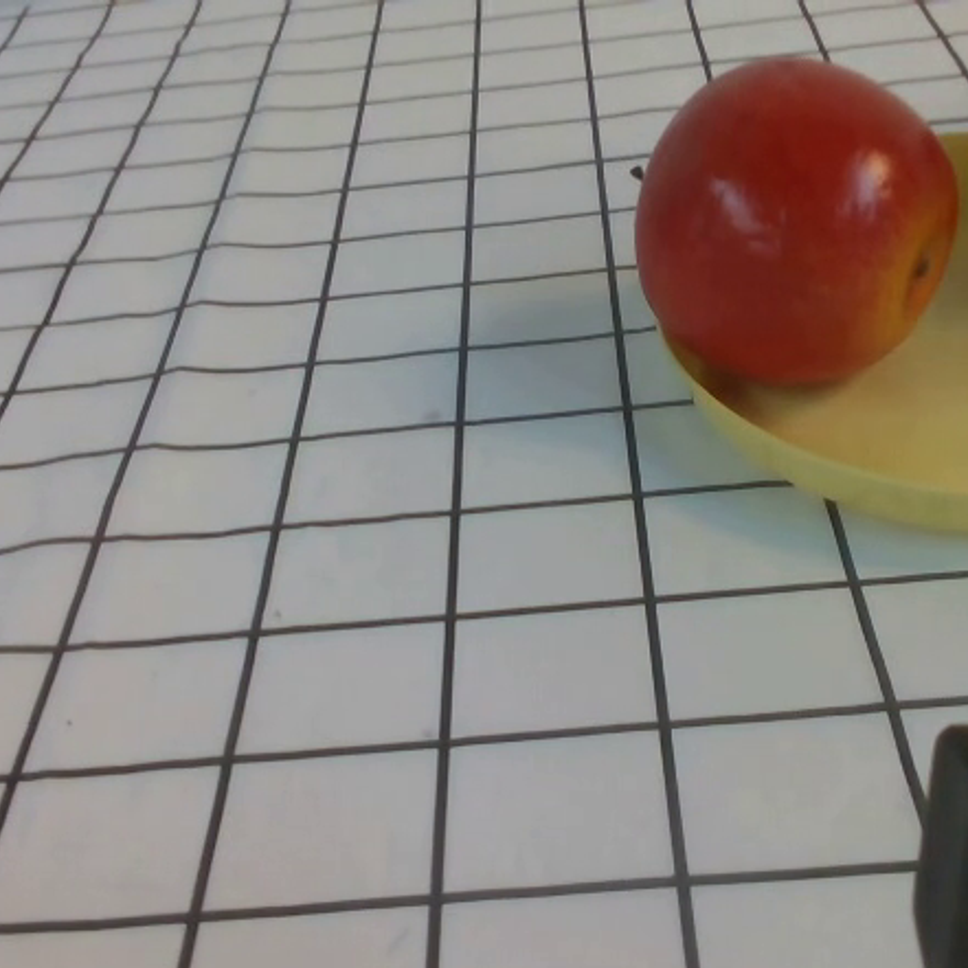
Q1. Tell me the width of the apple @ column 797, row 214 in the real world. Give it in centimetres. Round it.
A1. 8 cm

Q2. How much distance separates the camera from the apple @ column 797, row 214 in centimetres? Round it.
A2. 32 cm

